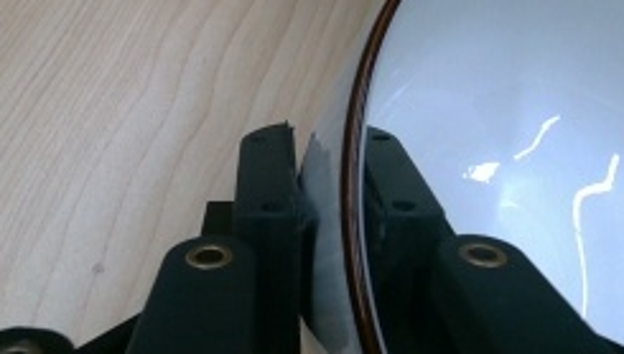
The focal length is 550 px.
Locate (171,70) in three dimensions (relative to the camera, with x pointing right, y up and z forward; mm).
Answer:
(-57, 43, 223)

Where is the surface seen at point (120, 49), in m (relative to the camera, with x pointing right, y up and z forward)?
(-0.079, 0.052, 0.224)

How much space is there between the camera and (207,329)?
6.3 cm

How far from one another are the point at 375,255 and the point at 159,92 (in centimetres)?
15.8

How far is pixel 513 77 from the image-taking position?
0.165 metres

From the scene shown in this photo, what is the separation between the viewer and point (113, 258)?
0.636 feet

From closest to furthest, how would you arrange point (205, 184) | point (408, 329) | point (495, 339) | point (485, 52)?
point (495, 339), point (408, 329), point (485, 52), point (205, 184)

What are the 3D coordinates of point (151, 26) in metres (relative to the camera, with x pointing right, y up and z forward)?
(-0.067, 0.063, 0.229)

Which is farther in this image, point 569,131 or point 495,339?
point 569,131

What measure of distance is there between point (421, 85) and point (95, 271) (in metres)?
0.127

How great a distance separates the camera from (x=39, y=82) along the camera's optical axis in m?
0.216

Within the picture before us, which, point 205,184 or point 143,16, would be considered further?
point 143,16

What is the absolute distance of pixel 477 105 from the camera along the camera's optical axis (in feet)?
0.543

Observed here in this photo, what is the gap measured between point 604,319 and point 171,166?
6.09 inches

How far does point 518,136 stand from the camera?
6.76 inches

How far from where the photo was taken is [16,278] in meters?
0.188

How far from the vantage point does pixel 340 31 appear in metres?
0.237

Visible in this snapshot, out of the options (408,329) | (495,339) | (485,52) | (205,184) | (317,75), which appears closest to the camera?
(495,339)

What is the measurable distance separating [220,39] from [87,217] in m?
0.090

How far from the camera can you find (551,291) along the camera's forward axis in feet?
0.232

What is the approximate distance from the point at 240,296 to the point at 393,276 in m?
0.028

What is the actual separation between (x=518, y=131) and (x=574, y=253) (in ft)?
0.141
